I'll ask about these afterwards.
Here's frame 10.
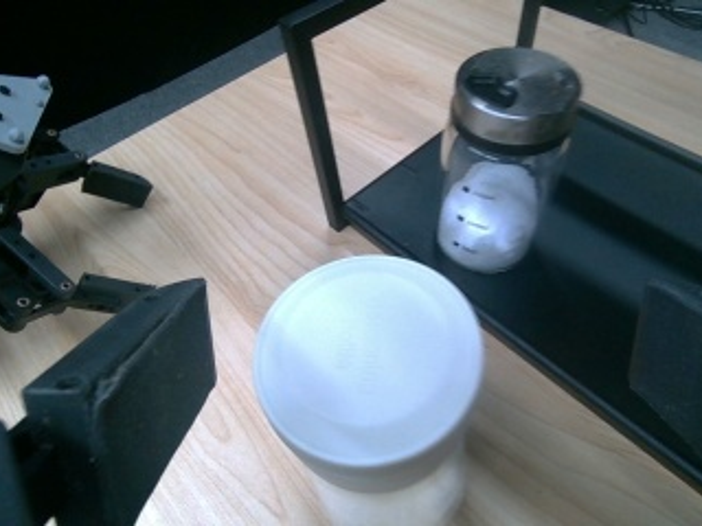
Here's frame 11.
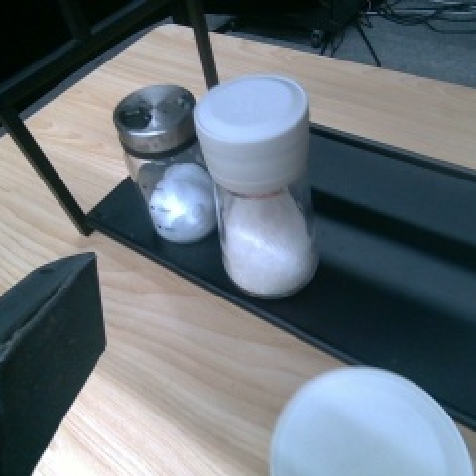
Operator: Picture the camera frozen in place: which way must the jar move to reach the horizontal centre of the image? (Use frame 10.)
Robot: left
